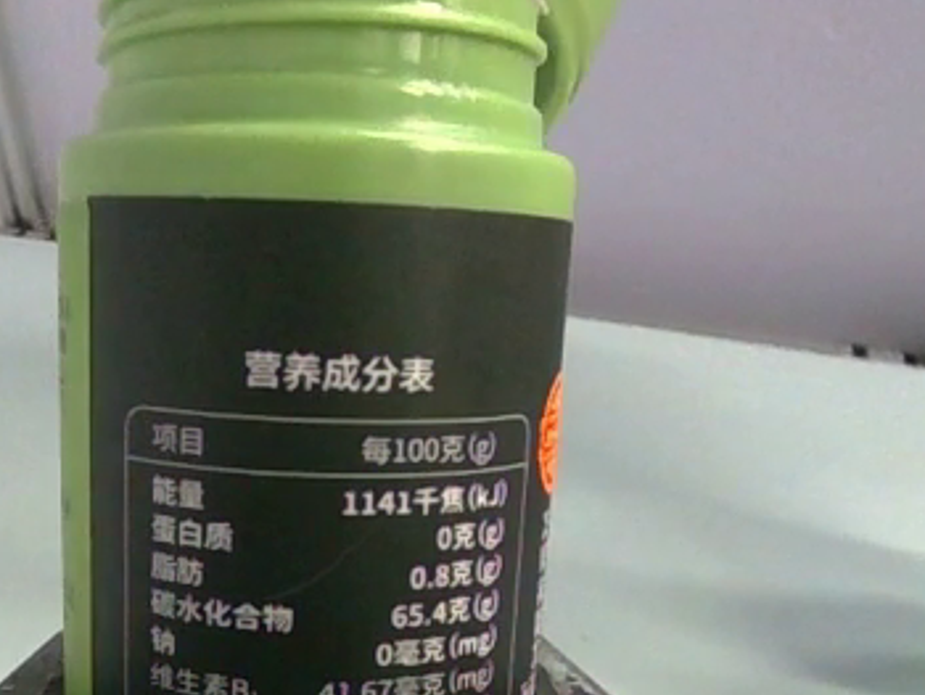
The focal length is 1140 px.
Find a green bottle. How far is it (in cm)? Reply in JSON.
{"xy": [318, 191], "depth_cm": 8.7}
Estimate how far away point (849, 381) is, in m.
0.670
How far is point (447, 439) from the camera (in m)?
0.094
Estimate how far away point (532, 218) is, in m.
0.095
